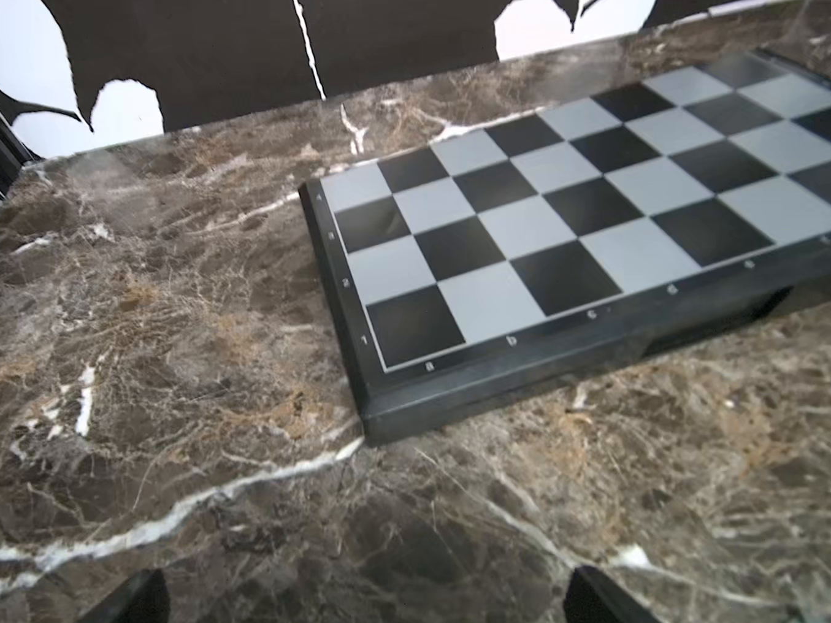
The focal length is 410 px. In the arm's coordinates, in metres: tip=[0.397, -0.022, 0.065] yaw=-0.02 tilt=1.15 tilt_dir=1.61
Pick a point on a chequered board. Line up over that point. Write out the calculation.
Chequered board: pixel (608, 211)
Going straight down, the gripper lands at: (380, 619)
Offset right in the picture ≈ 0.110 m
Offset up in the picture ≈ 0.137 m
Picture right, in the arm's axes = (cos(yaw), sin(yaw)) = (cos(-0.02), sin(-0.02)) = (1.000, -0.020)
Picture up, in the arm's axes = (-sin(yaw), cos(yaw)) = (0.020, 1.000)
Move = offset right × picture right + offset up × picture up = 0.110 × (1.000, -0.020) + 0.137 × (0.020, 1.000) = (0.113, 0.135) m
Target = tip + move = (0.397, -0.022) + (0.113, 0.135) = (0.510, 0.113) m
Distance to move = √(0.113² + 0.135²) = 0.176 m
Lined up to begin with (within 0.02 m)? 0.176 ≥ 0.02, so no
